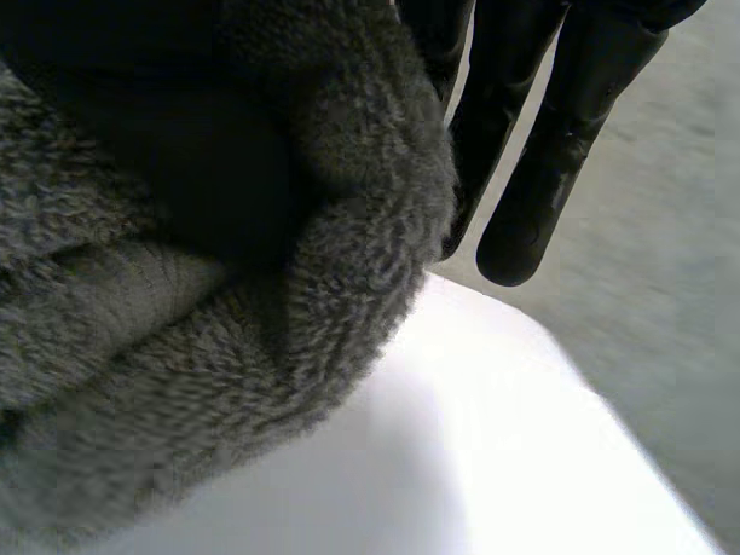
- the spot at pixel (214, 506) distance from lens: 144 mm.
- distance camera to the spot at pixel (434, 399): 260 mm.
- camera range to the spot at pixel (654, 525): 233 mm.
- the spot at pixel (641, 518) distance from viewpoint: 234 mm.
- the spot at pixel (728, 299) distance to camera: 527 mm.
